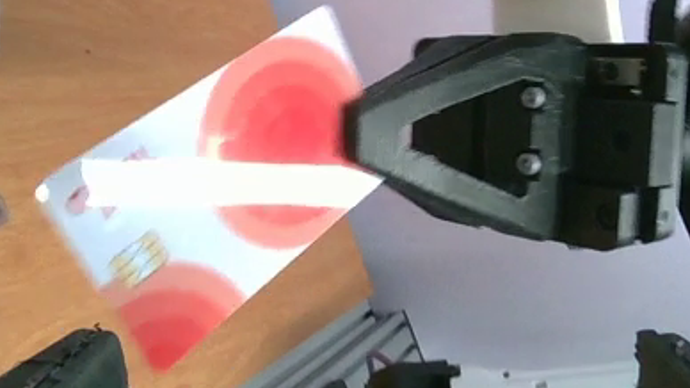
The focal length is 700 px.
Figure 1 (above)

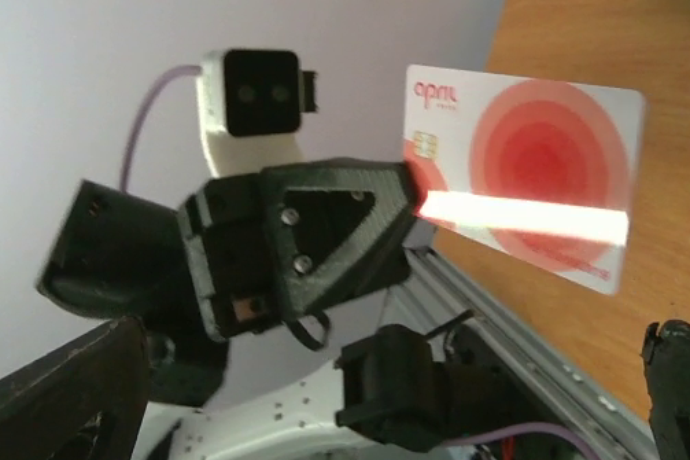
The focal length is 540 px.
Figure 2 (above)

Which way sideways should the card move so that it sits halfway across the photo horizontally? Left
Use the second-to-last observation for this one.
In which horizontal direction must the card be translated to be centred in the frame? Right
